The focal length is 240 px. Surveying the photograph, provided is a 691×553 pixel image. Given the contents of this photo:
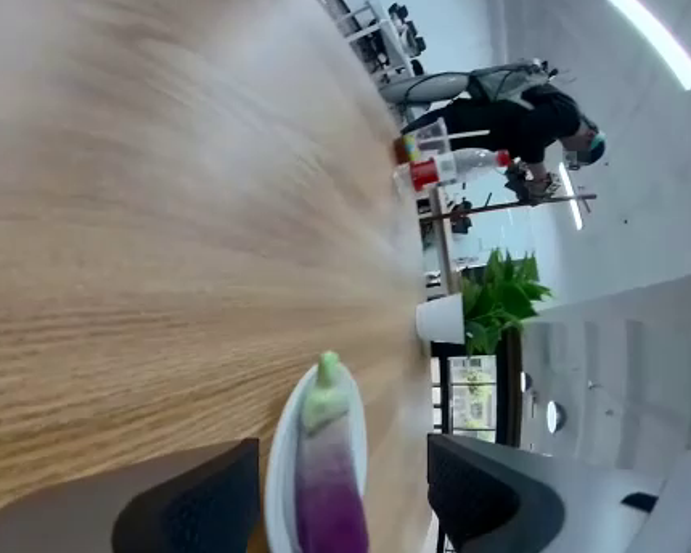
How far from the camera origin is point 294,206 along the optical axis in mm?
175

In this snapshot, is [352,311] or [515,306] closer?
[352,311]

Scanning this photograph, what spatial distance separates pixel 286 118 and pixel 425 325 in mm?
402

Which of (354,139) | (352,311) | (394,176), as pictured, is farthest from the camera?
(394,176)

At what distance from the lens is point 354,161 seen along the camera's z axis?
295mm

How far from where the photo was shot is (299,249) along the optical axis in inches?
6.82

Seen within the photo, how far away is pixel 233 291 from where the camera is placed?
0.388 ft

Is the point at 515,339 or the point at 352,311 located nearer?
the point at 352,311

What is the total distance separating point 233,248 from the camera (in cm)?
12.3

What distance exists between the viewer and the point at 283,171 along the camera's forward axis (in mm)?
170

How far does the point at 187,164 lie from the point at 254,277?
0.067 m

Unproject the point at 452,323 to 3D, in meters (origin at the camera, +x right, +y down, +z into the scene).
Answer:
(0.197, 0.083, 0.417)

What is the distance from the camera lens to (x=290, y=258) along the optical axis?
6.38 inches

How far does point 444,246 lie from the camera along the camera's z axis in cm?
154.8

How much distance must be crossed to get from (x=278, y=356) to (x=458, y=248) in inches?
209.94

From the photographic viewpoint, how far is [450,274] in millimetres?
1517

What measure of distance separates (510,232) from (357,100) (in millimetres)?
5425

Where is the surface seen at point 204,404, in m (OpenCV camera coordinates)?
(-0.064, 0.055, 0.089)

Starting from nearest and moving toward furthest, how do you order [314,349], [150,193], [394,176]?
[150,193] < [314,349] < [394,176]

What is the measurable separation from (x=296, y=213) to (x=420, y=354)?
42.6 centimetres

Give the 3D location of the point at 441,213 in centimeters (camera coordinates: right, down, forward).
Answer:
(61.9, -43.0, 154.9)

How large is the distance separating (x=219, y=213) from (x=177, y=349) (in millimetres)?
70

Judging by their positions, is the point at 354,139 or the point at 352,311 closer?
the point at 352,311
